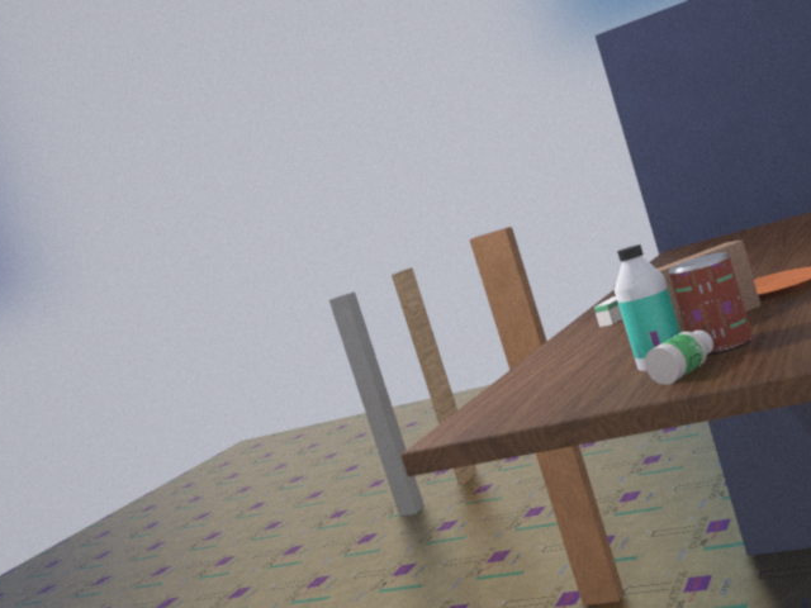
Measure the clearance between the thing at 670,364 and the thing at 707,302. 1.4 centimeters
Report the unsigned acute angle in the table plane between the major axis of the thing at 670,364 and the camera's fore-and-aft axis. 50°
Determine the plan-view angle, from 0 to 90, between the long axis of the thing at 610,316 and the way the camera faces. 43°
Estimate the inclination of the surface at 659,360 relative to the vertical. 0°
